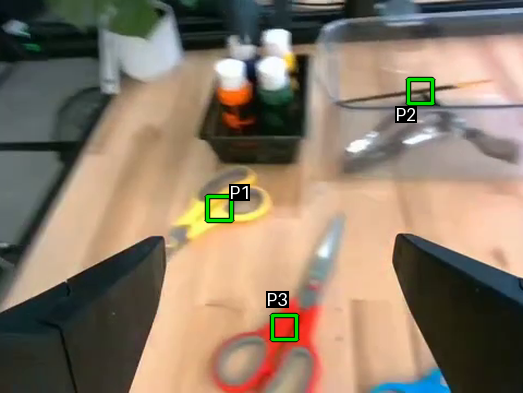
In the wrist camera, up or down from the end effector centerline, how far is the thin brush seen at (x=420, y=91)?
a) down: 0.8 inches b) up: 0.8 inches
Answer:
b
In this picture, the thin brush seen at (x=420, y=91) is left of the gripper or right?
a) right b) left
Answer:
a
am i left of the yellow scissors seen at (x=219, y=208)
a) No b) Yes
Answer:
a
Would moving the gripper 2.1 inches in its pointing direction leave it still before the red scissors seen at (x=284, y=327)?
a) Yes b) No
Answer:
a
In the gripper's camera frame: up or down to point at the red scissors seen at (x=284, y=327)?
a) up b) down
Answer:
b
